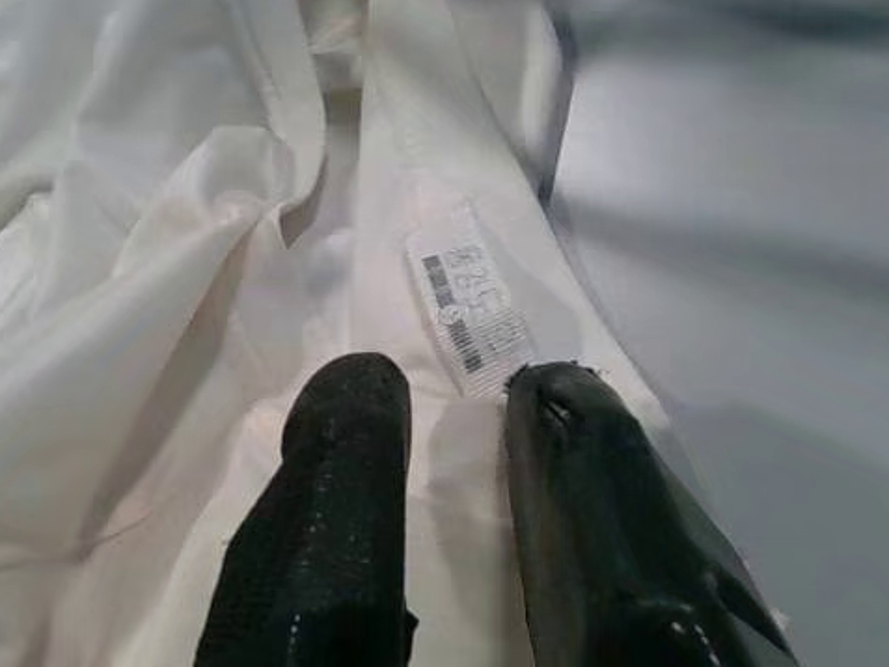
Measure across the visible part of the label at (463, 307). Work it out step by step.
Physical span ~ 1.4 cm
Opposite edges: (431, 323), (505, 288)
Apparent span = sqrt((505 - 431)**2 + (323 - 288)**2) = 82 px
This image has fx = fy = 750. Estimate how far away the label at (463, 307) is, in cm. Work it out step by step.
Distance = focal length * physical span / apparent span = 750 * 1.4 / 82 = 12.8 cm
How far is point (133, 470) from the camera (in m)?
0.131
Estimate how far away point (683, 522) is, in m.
0.067
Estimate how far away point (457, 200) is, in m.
0.138
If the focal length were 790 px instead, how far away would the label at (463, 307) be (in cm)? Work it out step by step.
Distance = focal length * physical span / apparent span = 790 * 1.4 / 82 = 13.5 cm
